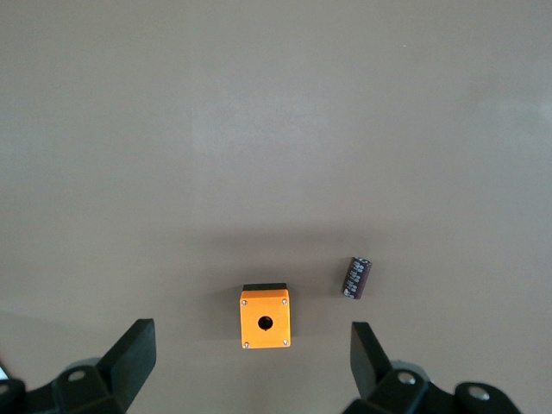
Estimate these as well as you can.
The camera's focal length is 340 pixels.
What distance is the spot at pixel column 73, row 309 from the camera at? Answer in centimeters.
The camera is 53.9 cm from the spot at pixel column 73, row 309.

